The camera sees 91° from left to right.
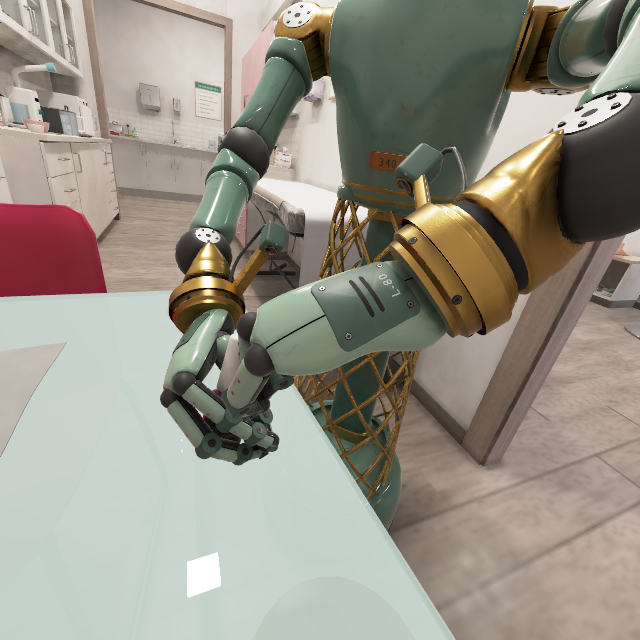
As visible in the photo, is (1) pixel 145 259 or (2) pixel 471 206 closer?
(2) pixel 471 206

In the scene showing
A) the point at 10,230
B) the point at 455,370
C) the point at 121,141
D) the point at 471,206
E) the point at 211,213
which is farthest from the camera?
the point at 121,141

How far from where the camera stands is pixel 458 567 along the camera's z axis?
852 mm

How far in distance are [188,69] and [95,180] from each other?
396.7 centimetres

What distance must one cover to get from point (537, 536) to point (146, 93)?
6.998 m

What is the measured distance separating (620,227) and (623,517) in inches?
58.49

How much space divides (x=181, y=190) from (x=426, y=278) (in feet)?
21.012

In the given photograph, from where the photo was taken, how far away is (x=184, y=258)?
30.5 centimetres

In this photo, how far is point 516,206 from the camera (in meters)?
0.119

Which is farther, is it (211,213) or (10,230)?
(10,230)

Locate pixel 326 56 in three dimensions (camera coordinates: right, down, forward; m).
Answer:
(0.010, -0.395, 0.473)

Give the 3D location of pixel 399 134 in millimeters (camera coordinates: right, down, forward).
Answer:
(112, -260, 442)

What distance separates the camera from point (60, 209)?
565 mm

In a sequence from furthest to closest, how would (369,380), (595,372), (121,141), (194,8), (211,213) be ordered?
(121,141)
(194,8)
(595,372)
(369,380)
(211,213)

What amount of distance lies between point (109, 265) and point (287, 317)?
2862 millimetres

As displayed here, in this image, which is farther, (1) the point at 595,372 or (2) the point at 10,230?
(1) the point at 595,372

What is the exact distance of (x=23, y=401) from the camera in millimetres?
247

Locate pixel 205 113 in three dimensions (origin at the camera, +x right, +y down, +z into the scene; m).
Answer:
(-2.057, -3.710, 5.660)

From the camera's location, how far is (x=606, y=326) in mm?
2821

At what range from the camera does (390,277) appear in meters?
0.143

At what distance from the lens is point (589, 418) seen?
154.3 cm

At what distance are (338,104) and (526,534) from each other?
1254 mm

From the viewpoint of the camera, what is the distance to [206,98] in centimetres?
556.8
